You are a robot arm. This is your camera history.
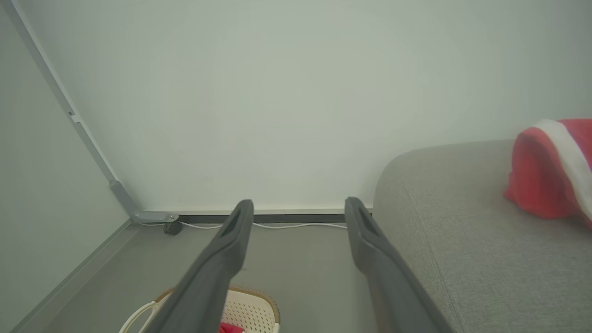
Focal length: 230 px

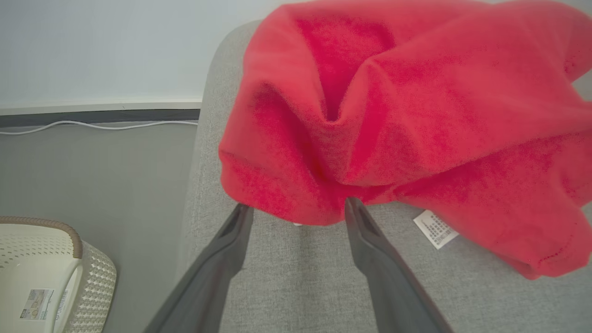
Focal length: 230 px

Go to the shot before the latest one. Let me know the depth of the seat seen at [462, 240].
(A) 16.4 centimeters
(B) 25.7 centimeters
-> B
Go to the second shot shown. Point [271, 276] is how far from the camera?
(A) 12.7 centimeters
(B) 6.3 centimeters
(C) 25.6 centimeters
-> A
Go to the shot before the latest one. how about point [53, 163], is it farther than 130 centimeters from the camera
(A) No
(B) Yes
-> A
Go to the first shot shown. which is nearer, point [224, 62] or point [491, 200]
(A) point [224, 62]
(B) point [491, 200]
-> B
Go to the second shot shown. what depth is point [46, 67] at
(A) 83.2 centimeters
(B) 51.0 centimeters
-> B
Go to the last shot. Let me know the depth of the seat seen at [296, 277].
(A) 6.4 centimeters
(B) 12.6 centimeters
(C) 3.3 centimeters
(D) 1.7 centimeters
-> B
